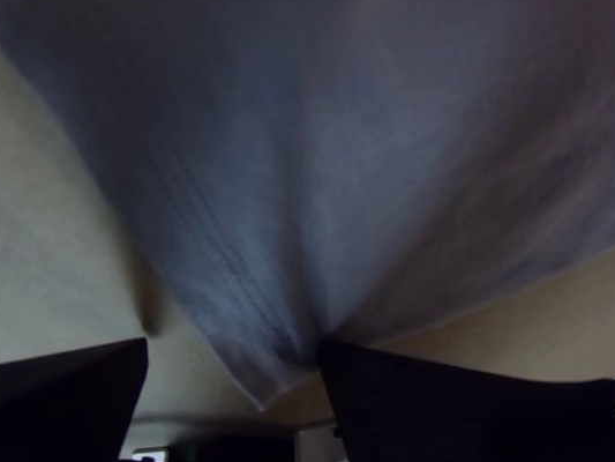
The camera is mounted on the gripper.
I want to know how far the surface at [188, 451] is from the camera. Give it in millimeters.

152mm

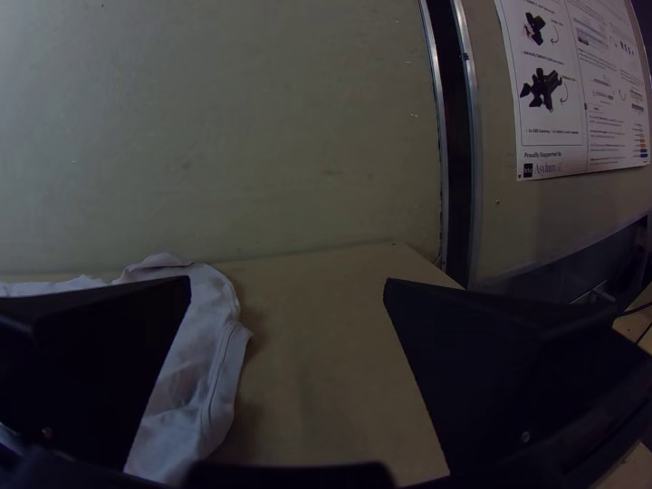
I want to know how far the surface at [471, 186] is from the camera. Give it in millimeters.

610mm

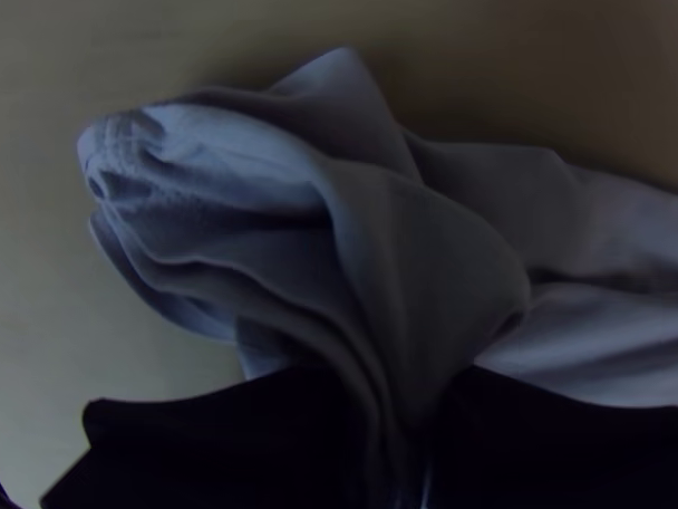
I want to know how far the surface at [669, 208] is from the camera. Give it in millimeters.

129mm

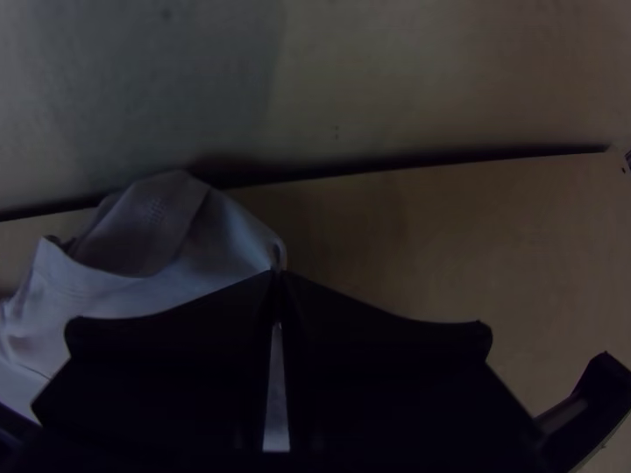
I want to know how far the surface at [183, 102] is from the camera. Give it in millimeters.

101mm

